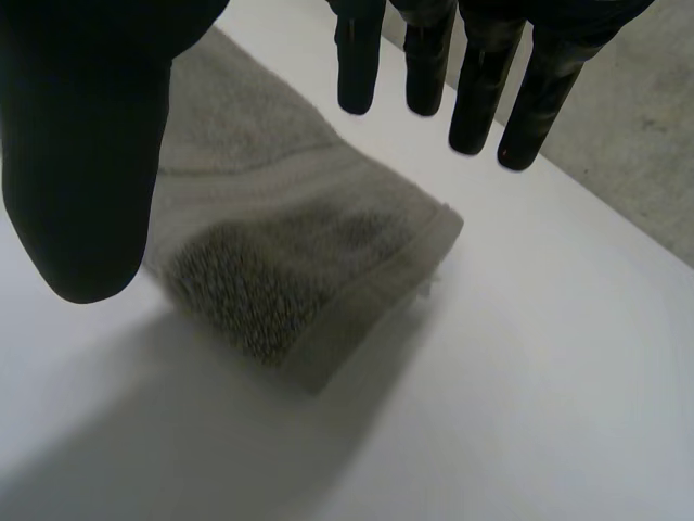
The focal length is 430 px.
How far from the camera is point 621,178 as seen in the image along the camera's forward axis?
58.1cm

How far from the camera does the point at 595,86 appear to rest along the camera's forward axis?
1.829ft

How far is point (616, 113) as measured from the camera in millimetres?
557

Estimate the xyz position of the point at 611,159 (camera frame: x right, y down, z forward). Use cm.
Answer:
(36.6, -13.4, 57.9)

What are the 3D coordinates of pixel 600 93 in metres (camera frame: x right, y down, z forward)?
(0.339, -0.215, 0.558)

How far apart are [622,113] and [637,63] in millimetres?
59

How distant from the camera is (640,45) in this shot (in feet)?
1.704

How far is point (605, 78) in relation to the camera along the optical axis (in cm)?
54.9

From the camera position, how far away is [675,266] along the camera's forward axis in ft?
1.809

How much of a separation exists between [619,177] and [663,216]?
7.7 cm

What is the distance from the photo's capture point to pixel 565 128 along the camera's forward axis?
1.944 ft

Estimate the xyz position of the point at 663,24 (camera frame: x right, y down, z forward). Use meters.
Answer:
(0.379, -0.275, 0.502)

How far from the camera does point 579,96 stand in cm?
57.1

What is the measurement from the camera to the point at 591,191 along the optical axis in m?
0.603
